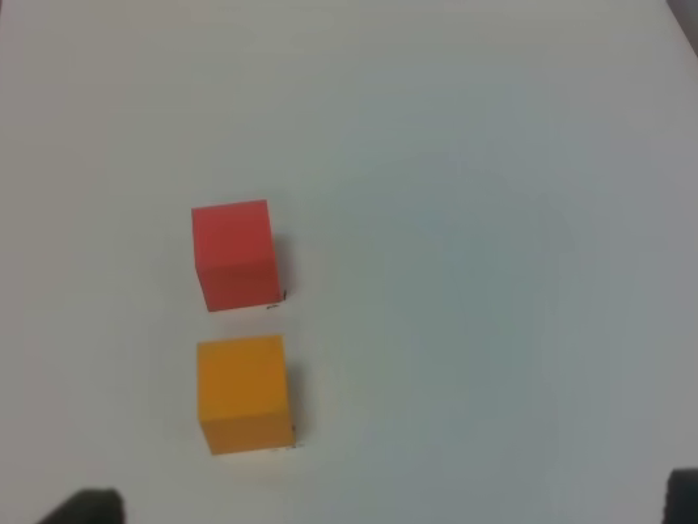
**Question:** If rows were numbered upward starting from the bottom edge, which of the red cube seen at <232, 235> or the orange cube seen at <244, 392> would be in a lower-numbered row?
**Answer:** the orange cube

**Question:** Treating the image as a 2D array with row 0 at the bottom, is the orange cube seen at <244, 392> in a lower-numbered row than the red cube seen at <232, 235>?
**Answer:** yes

